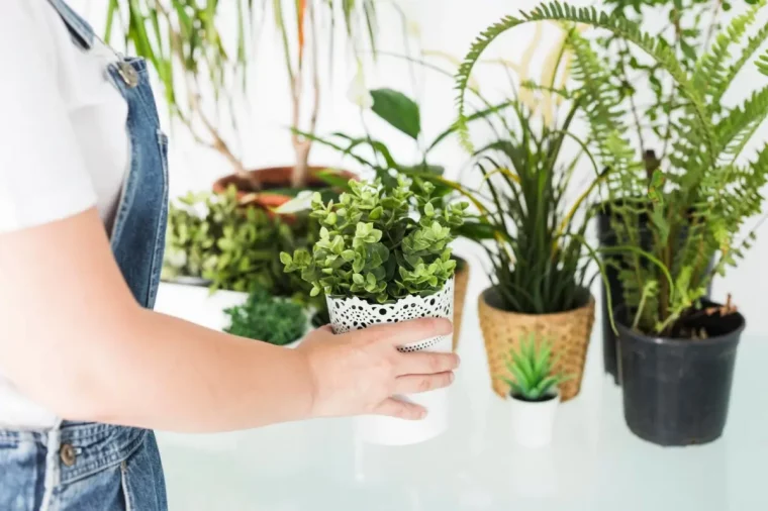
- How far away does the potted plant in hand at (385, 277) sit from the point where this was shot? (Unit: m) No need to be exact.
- about 1.2m
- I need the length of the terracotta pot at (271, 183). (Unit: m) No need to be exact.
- about 0.2m
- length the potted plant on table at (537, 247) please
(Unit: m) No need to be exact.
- about 0.3m
